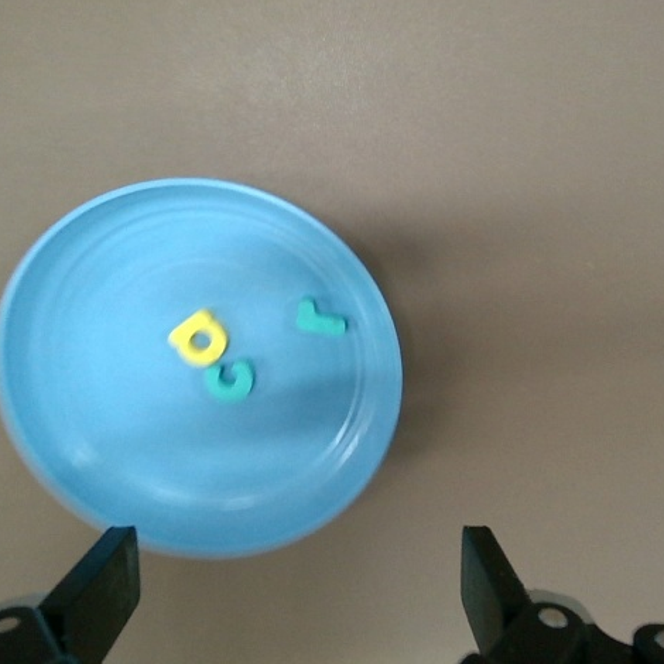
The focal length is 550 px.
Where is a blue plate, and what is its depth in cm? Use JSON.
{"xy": [93, 410], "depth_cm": 28.7}
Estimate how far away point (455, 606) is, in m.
0.344
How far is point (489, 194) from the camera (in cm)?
27.3
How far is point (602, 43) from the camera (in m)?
0.255
